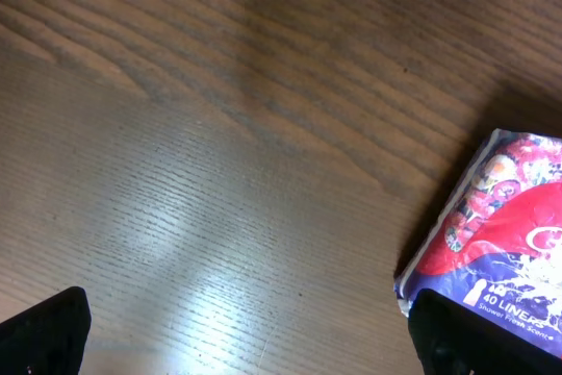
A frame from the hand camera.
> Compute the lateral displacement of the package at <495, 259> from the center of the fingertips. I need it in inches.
5.1 right
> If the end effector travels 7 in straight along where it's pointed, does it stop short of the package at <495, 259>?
No
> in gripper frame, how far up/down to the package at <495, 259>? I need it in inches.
1.5 down
